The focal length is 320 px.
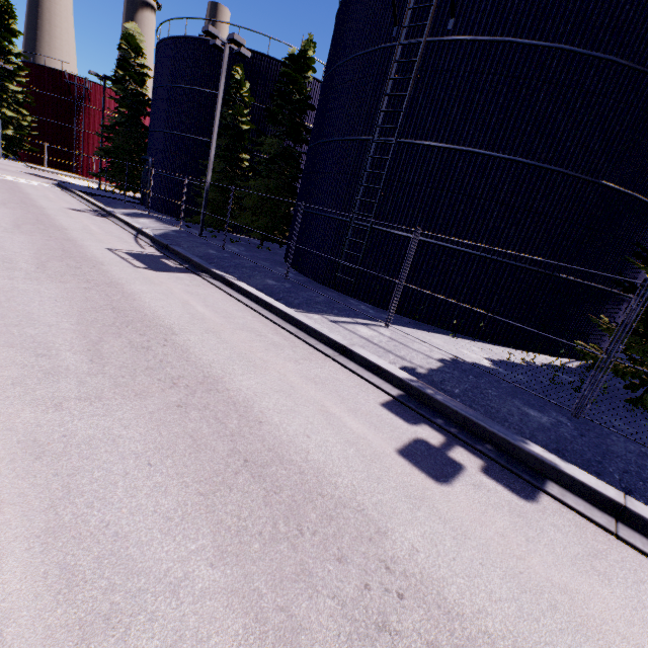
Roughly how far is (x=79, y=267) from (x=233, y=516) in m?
8.61

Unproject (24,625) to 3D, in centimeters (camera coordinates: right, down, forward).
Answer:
(-183, 184, 198)

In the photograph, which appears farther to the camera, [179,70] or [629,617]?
[179,70]

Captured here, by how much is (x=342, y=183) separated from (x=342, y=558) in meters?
13.3

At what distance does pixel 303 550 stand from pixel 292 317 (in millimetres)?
6046

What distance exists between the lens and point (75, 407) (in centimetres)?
380

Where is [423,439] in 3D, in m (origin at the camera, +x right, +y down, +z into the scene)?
(1.55, 1.80, 5.03)

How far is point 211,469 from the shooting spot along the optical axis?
3457mm

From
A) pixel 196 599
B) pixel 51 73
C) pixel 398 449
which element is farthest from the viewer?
pixel 51 73

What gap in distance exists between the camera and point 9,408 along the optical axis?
3537 millimetres

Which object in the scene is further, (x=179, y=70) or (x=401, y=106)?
(x=179, y=70)

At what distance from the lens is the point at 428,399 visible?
6043 mm

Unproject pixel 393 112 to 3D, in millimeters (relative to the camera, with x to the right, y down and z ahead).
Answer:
(2530, -7702, 11820)

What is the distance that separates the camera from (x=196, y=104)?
2331 cm

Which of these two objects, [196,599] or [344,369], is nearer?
[196,599]

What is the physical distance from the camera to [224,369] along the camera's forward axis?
552cm

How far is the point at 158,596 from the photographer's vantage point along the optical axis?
2287 mm

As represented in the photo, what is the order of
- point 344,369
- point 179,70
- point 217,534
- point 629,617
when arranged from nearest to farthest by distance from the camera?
point 217,534
point 629,617
point 344,369
point 179,70

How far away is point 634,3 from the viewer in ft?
29.9

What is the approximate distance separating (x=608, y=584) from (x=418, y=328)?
8.43m

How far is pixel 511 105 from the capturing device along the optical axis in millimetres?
10211

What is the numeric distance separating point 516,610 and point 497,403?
4.70 metres

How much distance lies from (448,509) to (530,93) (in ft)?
40.1
